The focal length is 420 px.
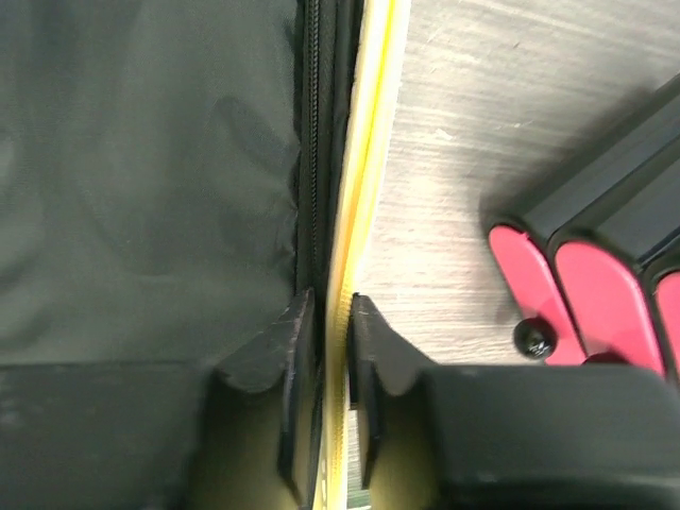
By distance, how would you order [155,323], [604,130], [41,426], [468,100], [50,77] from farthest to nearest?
[604,130] → [468,100] → [155,323] → [50,77] → [41,426]

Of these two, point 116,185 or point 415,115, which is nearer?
point 116,185

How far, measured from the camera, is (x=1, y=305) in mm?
215

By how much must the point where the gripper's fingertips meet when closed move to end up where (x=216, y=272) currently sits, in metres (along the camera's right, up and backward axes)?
(-0.072, 0.007, -0.098)

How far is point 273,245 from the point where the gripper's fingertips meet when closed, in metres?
0.112

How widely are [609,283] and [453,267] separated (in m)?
0.105

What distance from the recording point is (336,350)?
129 millimetres

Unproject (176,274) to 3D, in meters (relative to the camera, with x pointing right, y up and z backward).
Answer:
(-0.096, -0.012, -0.241)

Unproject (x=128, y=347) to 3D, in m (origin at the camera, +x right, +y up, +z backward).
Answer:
(-0.122, -0.053, -0.236)

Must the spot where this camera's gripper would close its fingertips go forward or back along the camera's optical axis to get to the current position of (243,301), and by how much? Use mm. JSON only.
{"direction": "forward", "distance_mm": 103}

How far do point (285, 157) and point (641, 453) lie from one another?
0.759 ft

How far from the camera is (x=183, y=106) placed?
0.226 meters

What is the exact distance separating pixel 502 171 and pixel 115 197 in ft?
0.822

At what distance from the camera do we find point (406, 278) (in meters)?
0.293

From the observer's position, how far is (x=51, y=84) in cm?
20.5

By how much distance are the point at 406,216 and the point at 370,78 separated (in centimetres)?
16.5

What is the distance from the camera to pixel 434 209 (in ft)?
0.941

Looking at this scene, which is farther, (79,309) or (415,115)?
(415,115)

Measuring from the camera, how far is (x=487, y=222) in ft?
0.974

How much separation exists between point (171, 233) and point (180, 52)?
97 mm

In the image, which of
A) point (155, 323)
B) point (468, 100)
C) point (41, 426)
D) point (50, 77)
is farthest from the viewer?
point (468, 100)

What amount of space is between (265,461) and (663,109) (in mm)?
346

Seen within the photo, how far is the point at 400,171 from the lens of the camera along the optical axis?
10.73 inches

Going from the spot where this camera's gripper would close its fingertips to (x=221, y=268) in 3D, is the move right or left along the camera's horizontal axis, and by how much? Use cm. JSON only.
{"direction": "left", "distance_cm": 6.9}

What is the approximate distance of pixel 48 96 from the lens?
0.206 metres

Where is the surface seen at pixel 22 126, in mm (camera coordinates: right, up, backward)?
(-160, 64, -206)

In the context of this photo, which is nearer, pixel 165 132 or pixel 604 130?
pixel 165 132
